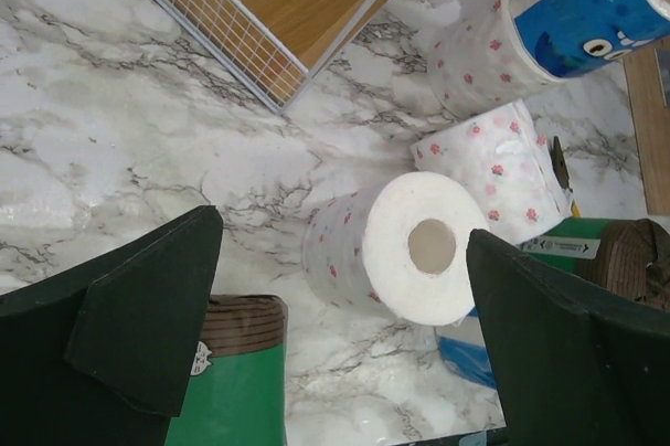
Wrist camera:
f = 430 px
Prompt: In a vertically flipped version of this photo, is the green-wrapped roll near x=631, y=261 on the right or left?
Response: right

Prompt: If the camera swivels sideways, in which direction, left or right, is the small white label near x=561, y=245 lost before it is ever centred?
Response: left

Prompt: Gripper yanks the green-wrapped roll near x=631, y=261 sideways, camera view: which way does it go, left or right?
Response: left

